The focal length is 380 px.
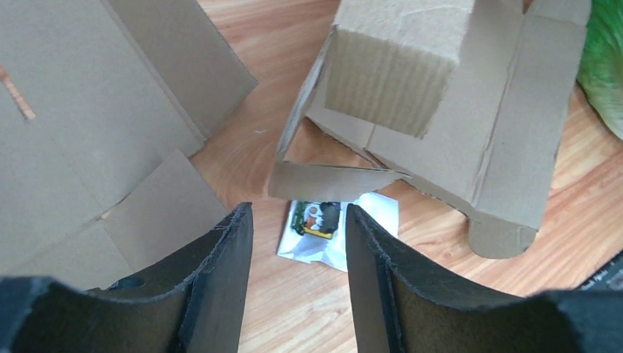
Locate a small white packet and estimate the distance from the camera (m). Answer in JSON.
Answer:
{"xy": [327, 227], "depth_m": 0.222}

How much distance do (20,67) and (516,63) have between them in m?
0.334

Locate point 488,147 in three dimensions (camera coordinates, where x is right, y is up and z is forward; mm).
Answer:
(131, 21, 281)

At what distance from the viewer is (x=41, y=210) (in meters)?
0.179

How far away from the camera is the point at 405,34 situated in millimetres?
139

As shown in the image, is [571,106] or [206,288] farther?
[571,106]

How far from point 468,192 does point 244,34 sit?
0.187 meters

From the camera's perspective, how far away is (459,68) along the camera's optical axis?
11.24 inches

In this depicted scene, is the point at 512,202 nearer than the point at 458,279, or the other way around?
the point at 458,279

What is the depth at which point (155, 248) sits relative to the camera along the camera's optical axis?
0.188 m

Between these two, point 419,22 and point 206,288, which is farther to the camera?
point 419,22

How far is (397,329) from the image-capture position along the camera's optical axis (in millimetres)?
72

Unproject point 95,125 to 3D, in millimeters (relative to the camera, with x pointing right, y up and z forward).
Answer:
(-114, 27, 193)

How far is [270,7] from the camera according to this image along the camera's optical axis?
0.244 metres

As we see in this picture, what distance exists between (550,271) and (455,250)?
0.291 feet

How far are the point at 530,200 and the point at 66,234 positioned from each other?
29.0 centimetres

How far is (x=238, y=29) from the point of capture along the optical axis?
23.4 centimetres

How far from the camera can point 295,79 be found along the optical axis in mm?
241
